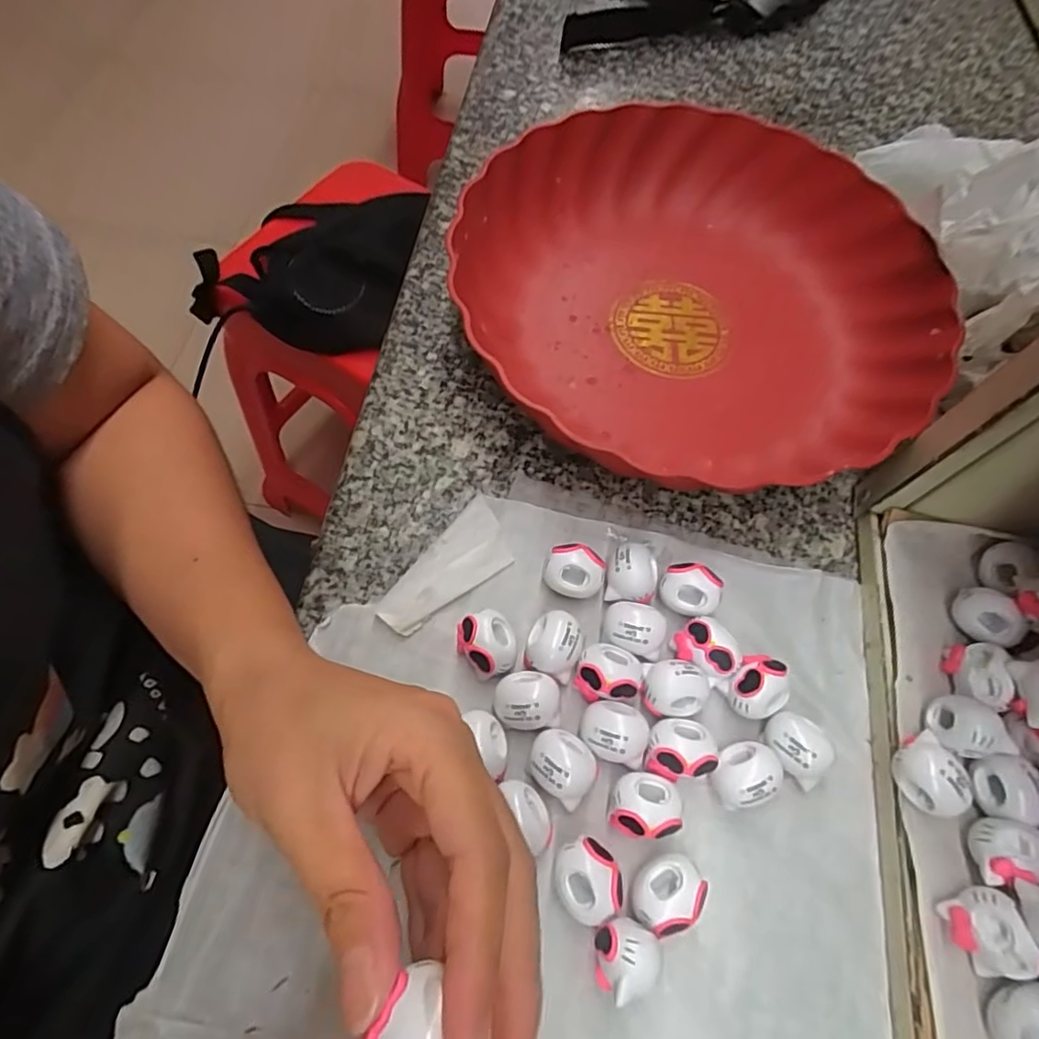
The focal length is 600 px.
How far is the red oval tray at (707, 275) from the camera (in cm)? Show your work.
Edge pixels: (449, 294), (958, 294)
Physical size ≈ 26.8 cm
Size in the image = 958 − 449 = 509 px
Depth = focal length × physical size / size in the image = 600 × 26.8 / 509 = 31.6 cm
